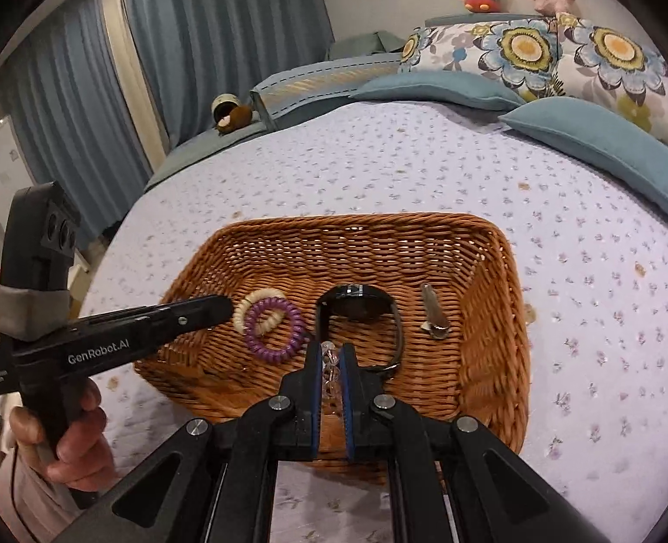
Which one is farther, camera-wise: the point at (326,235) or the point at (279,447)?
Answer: The point at (326,235)
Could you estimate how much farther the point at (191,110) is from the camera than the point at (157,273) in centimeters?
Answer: Approx. 127.3 centimetres
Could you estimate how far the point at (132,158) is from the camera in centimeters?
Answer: Approx. 153.5 centimetres
